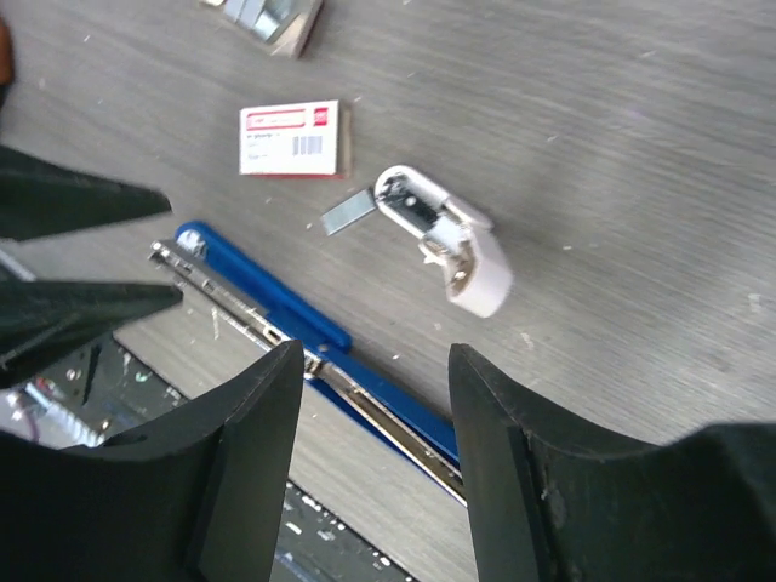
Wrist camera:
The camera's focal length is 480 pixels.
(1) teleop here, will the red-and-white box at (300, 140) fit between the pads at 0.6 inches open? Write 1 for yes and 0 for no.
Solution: 0
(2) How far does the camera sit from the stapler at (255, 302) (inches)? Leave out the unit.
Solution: 11.6
